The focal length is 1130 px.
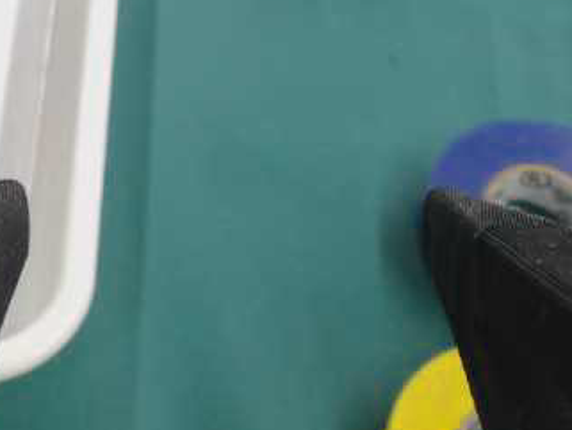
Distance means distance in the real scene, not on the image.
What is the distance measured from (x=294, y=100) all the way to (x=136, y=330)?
4.24 inches

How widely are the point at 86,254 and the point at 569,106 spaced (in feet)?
0.641

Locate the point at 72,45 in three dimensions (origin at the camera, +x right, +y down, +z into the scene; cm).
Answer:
(-7.3, -5.8, 38.3)

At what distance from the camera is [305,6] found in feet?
1.430

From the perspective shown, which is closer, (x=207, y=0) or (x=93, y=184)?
(x=93, y=184)

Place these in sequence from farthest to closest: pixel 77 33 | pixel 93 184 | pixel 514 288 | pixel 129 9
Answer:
pixel 129 9, pixel 77 33, pixel 93 184, pixel 514 288

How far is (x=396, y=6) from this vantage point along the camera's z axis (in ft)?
1.445

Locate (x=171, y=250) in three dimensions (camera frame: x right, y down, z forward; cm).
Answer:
(-3.7, 1.2, 37.2)

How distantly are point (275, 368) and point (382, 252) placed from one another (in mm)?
56

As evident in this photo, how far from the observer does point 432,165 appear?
0.402m

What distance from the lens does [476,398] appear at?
147 mm

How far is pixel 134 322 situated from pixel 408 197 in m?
0.105

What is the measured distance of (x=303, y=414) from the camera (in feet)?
1.138

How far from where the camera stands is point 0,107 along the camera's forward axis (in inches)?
15.58

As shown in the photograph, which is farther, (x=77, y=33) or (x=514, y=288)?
(x=77, y=33)

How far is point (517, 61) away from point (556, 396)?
30.6 centimetres

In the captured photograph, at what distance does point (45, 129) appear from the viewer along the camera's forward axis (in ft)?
1.273

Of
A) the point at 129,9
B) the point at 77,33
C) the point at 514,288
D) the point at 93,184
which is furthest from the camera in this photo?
the point at 129,9

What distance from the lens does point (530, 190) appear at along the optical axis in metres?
0.388

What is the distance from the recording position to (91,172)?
0.339 metres

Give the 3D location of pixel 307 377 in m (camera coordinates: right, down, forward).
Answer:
(0.006, 0.050, 0.354)

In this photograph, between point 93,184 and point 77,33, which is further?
point 77,33

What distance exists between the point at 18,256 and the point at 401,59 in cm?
28.4
